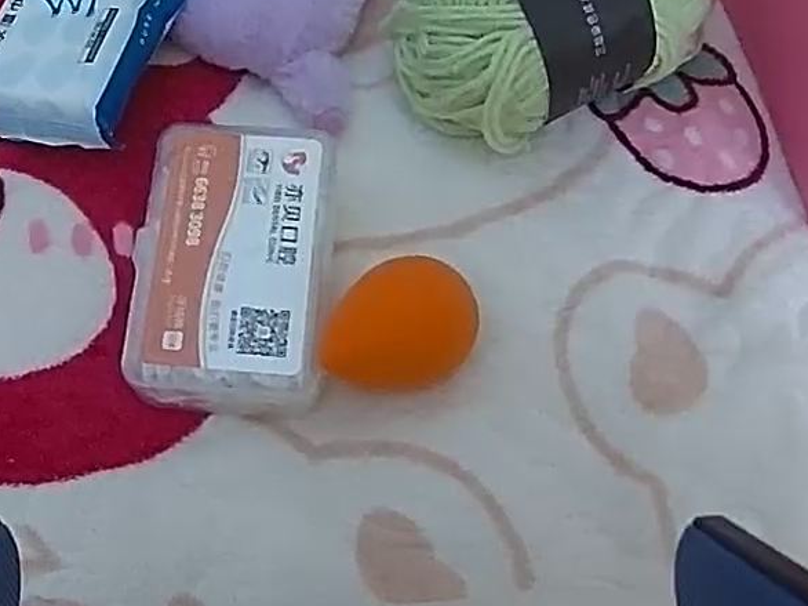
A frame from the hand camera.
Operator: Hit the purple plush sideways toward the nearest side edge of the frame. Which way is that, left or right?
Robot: left
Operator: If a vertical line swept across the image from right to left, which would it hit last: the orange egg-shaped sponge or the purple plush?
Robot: the purple plush
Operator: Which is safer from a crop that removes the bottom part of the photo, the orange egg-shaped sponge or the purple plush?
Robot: the purple plush
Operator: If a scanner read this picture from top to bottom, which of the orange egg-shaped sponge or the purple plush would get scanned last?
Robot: the orange egg-shaped sponge
